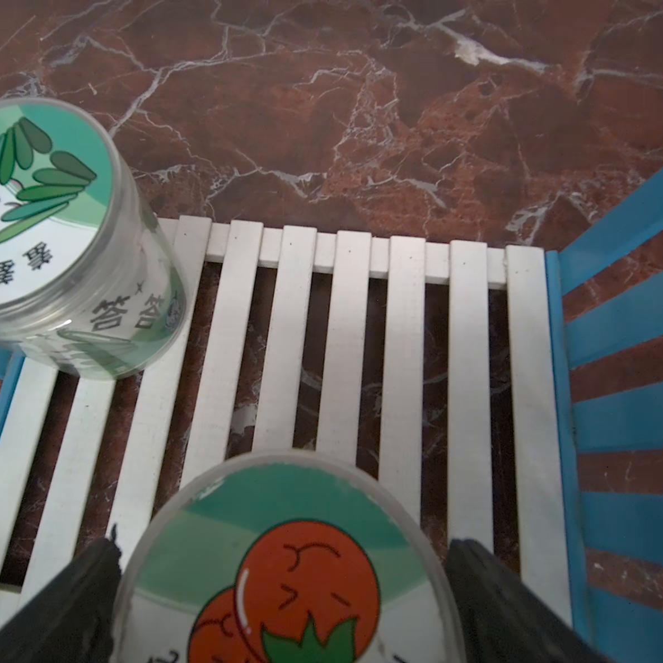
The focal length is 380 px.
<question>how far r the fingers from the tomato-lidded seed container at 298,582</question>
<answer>8 millimeters away.</answer>
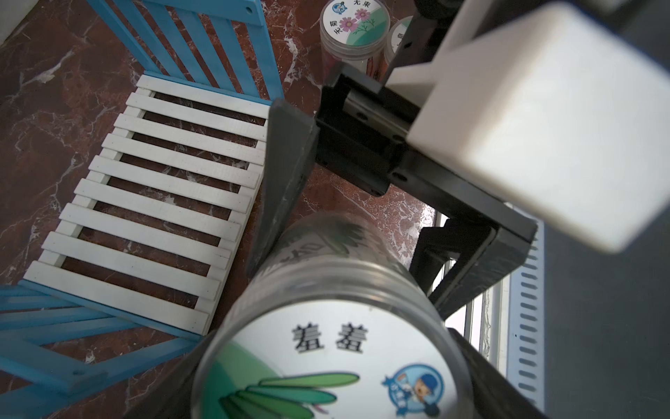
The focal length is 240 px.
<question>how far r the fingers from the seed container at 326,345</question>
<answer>37 millimeters away.</answer>
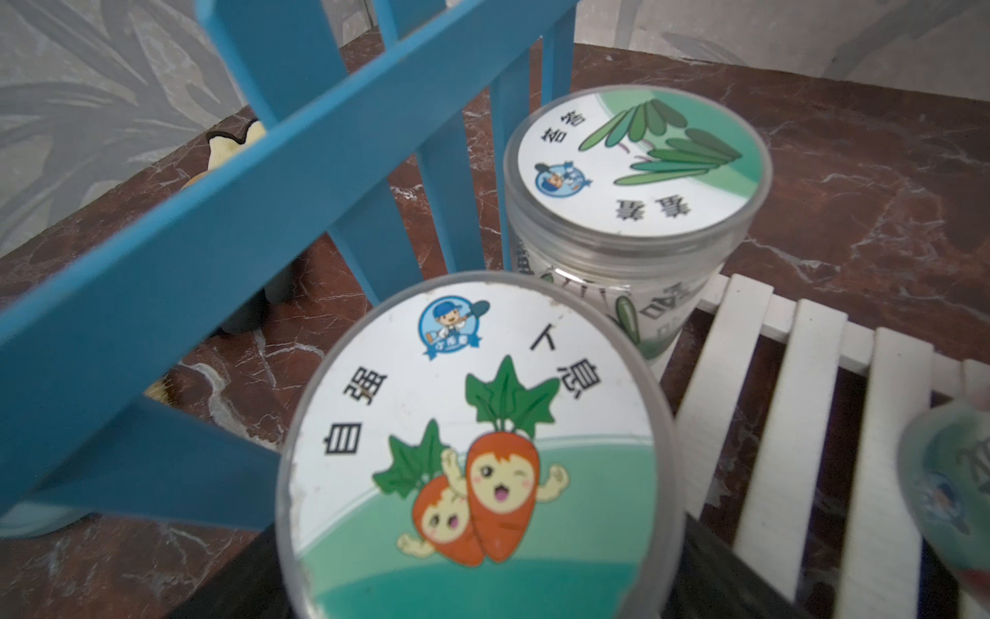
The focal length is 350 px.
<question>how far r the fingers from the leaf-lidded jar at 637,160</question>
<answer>111 millimeters away.</answer>
